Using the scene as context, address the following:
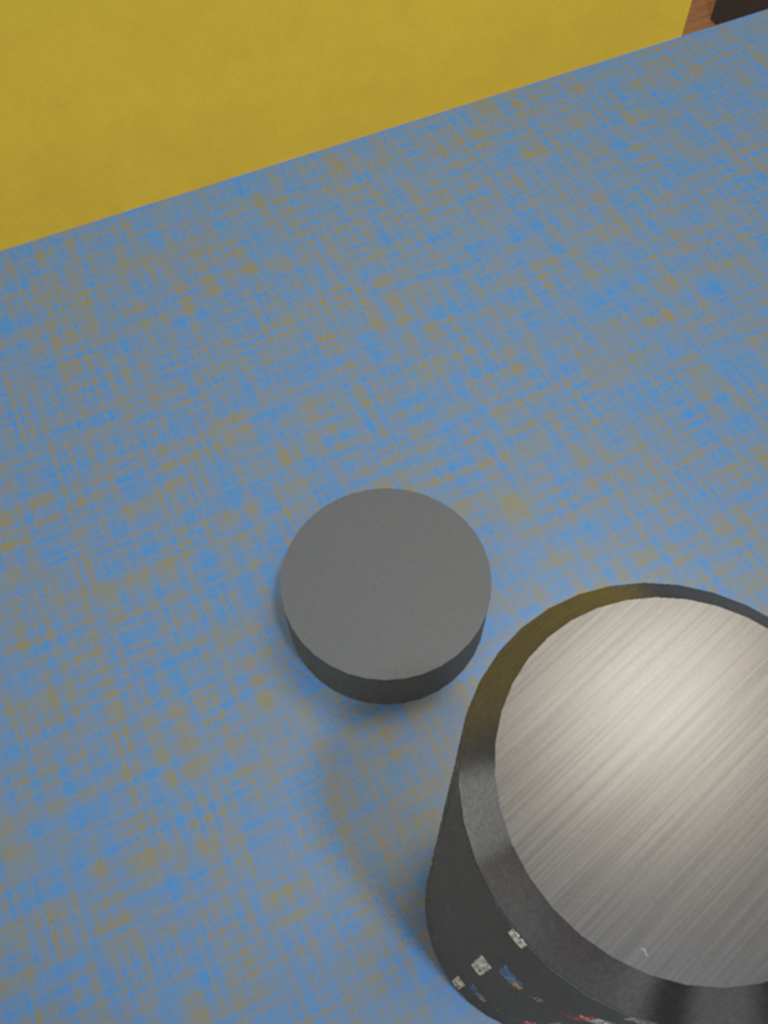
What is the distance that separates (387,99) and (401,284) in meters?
0.203

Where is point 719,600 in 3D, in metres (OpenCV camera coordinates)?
(0.044, 0.012, 0.121)

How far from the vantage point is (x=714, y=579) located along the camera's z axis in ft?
0.880

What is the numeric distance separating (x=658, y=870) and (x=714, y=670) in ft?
0.084

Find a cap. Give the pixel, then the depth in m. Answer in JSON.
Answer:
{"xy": [386, 595], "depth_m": 0.244}

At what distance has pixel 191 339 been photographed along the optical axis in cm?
31.4

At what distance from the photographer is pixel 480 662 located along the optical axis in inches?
10.09

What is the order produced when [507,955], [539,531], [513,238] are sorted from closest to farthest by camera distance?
1. [507,955]
2. [539,531]
3. [513,238]

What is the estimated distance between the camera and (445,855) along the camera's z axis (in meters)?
0.142

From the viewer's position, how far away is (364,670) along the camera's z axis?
234 mm

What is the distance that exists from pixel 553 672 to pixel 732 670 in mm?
22

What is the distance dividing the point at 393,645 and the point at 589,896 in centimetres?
13.7

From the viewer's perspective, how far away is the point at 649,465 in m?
0.288

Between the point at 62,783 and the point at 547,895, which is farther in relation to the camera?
the point at 62,783

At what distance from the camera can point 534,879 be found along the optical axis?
103 millimetres

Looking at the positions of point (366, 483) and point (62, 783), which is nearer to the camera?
point (62, 783)

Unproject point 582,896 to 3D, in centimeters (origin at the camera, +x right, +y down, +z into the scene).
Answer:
(2.2, 4.2, 10.2)

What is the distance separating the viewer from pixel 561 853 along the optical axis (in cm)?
10.4
